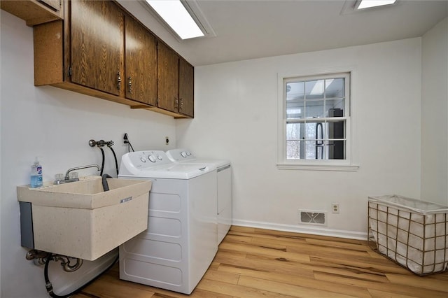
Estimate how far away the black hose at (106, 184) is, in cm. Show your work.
Edge pixels: (105, 173), (106, 191)
Physical size ≈ 14.0 cm
Apparent size = √((106 − 105)² + (191 − 173)²) = 18 px
Focal length ≈ 190 px
Depth = focal length × physical size / apparent size = 190 × 14.0 / 18 = 147.8 cm
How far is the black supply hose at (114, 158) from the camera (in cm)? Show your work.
Edge pixels: (108, 145), (118, 175)
Physical size ≈ 29.7 cm
Apparent size = √((118 − 108)² + (175 − 145)²) = 32 px
Depth = focal length × physical size / apparent size = 190 × 29.7 / 32 = 176.3 cm
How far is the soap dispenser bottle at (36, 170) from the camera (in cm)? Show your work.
Edge pixels: (36, 157), (36, 187)
Physical size ≈ 19.3 cm
Apparent size = 187 − 157 = 30 px
Depth = focal length × physical size / apparent size = 190 × 19.3 / 30 = 122.2 cm
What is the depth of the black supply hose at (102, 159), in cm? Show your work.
Edge pixels: (100, 147), (102, 174)
Physical size ≈ 24.9 cm
Apparent size = √((102 − 100)² + (174 − 147)²) = 27 px
Depth = focal length × physical size / apparent size = 190 × 24.9 / 27 = 175.2 cm
